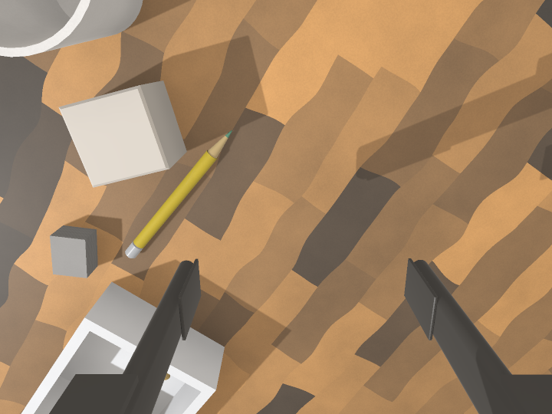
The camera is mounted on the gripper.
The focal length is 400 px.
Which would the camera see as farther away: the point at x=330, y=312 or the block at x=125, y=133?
the point at x=330, y=312
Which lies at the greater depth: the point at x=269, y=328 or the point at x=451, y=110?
the point at x=269, y=328
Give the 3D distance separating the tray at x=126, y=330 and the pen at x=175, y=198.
about 87 millimeters
